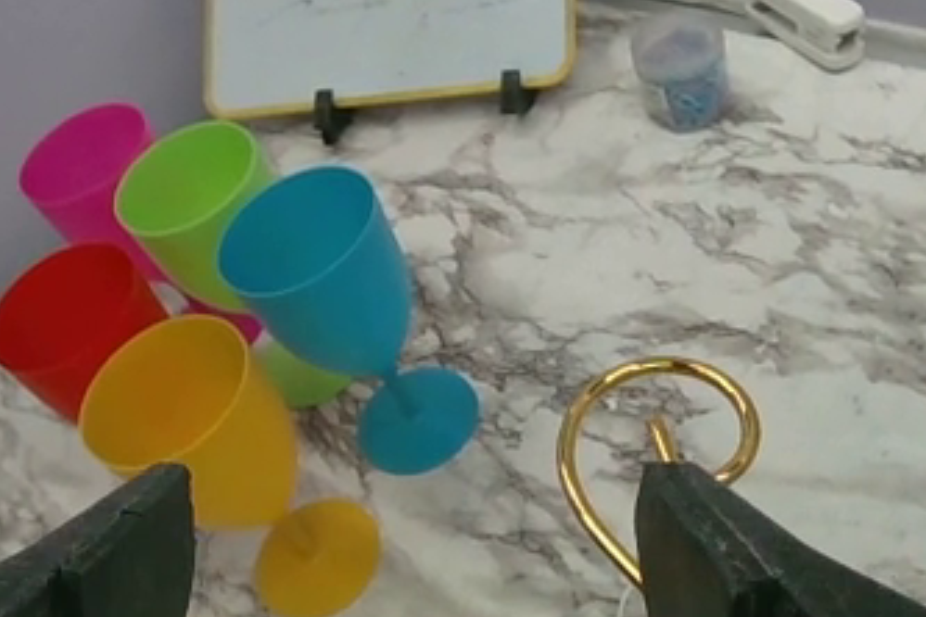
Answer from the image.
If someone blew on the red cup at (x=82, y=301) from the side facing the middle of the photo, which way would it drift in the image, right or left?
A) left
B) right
A
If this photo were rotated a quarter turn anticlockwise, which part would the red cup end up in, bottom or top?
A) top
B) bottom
B
